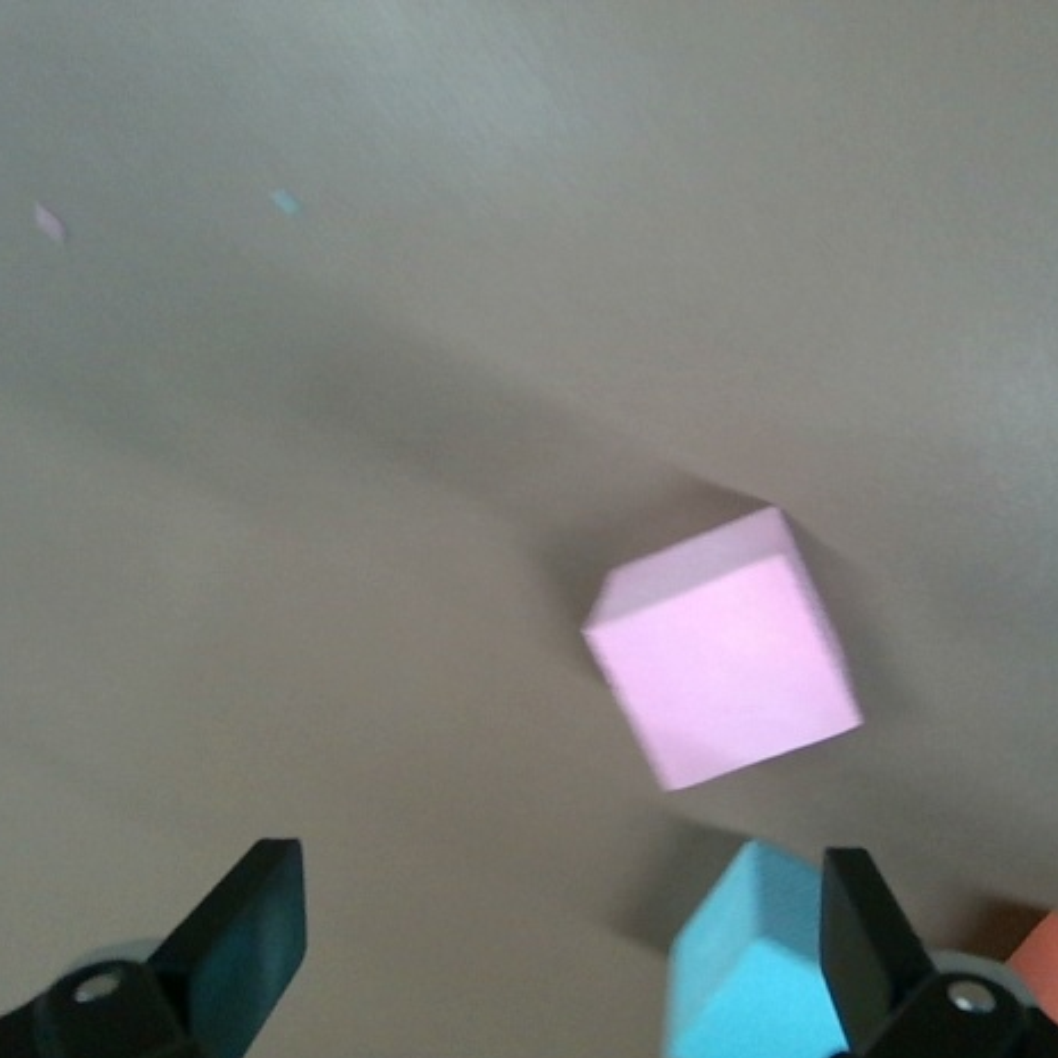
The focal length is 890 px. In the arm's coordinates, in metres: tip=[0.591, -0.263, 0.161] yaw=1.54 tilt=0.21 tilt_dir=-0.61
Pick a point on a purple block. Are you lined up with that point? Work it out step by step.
Purple block: pixel (711, 638)
Where the gripper would land: (625, 667)
Error right in the picture ≈ 0.026 m
Error up in the picture ≈ 0.010 m
Picture right, in the arm's axes = (cos(yaw), sin(yaw)) = (cos(1.54), sin(1.54)) = (0.031, 1.000)
Picture up, in the arm's axes = (-sin(yaw), cos(yaw)) = (-1.000, 0.031)
Move = error right × picture right + error up × picture up = 0.026 × (0.031, 1.000) + 0.010 × (-1.000, 0.031) = (-0.009, 0.026) m
Goal = tip + move = (0.591, -0.263) + (-0.009, 0.026) = (0.582, -0.237) m
Length of the move = √((-0.009)² + 0.026²) = 0.028 m
Lined up (within 0.02 m)? 0.028 ≥ 0.02, so no
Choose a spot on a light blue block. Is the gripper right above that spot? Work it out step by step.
Light blue block: pixel (751, 1011)
Where the gripper would land: (625, 667)
Error right in the picture ≈ 0.041 m
Error up in the picture ≈ -0.129 m
Picture right, in the arm's axes = (cos(yaw), sin(yaw)) = (cos(1.54), sin(1.54)) = (0.031, 1.000)
Picture up, in the arm's axes = (-sin(yaw), cos(yaw)) = (-1.000, 0.031)
Move = error right × picture right + error up × picture up = 0.041 × (0.031, 1.000) + (-0.129) × (-1.000, 0.031) = (0.130, 0.037) m
Goal = tip + move = (0.591, -0.263) + (0.130, 0.037) = (0.721, -0.226) m
Length of the move = √(0.130² + 0.037²) = 0.135 m
Lined up (within 0.02 m)? 0.135 ≥ 0.02, so no
